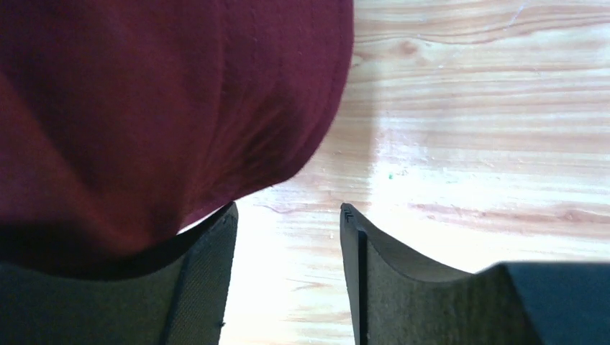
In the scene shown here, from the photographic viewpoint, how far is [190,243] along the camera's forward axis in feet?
0.309

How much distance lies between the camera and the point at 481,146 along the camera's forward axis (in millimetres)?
211

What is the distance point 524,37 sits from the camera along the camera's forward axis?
0.194 m

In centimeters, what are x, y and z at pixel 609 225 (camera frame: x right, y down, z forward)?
(20.7, 3.7, 20.6)

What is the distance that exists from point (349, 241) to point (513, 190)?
15.6 centimetres

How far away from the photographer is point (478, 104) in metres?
0.206

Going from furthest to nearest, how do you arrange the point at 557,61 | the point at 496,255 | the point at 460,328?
the point at 496,255
the point at 557,61
the point at 460,328

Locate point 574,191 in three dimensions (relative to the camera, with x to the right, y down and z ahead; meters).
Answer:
(0.183, 0.014, 0.206)

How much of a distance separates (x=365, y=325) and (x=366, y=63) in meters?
0.172

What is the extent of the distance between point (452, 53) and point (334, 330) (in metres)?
0.230

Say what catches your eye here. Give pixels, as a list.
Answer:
- dark red hat [144,108]

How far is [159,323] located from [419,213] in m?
0.198

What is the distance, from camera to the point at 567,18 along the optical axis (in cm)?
18.8

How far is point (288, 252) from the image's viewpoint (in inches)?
9.89

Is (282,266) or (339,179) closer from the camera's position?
(339,179)

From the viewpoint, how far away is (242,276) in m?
0.263

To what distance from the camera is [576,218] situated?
8.23 inches
